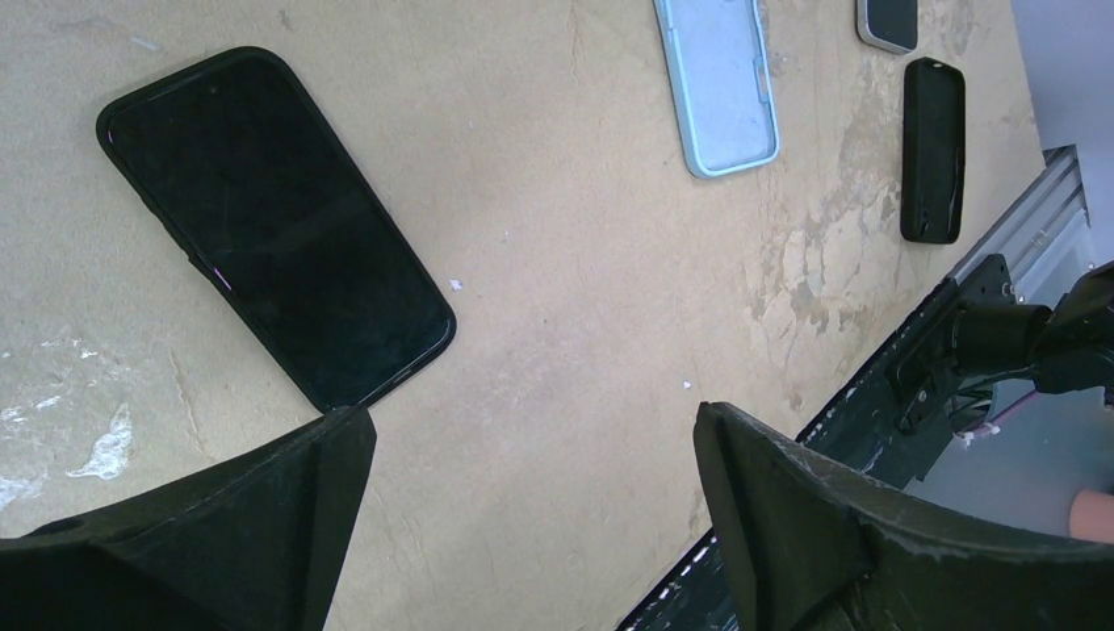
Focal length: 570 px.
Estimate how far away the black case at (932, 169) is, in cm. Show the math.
True size ≈ 15.2 cm
Edges: (931, 242), (936, 61)
Size in pixels = √((936 − 931)² + (242 − 61)²) = 181 px
Distance = focal length × true size ÷ size in pixels = 570 × 15.2 ÷ 181 = 47.9 cm
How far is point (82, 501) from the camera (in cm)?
21.5
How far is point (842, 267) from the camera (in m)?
0.435
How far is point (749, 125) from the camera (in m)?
0.373
